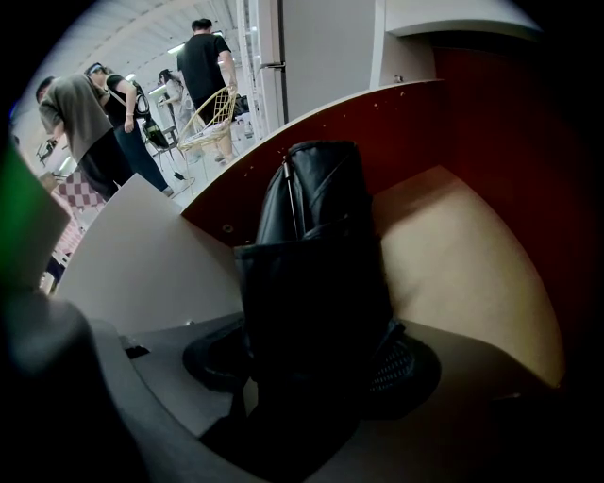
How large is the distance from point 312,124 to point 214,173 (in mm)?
1617

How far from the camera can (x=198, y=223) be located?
0.12 m

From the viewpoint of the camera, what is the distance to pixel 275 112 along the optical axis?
303 millimetres

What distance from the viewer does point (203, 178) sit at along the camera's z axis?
4.083 ft

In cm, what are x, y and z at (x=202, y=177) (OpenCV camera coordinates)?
(-107.8, -70.1, 126.5)

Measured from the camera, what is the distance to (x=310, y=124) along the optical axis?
0.269 ft

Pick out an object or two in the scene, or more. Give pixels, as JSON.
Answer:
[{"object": "umbrella", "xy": [317, 246]}]

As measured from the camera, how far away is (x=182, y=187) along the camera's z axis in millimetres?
1218

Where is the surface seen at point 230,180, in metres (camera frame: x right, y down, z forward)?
(-0.056, -0.049, 0.099)

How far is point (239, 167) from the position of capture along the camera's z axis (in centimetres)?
10.5

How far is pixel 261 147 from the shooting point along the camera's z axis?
10.9cm

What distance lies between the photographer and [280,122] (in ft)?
1.08
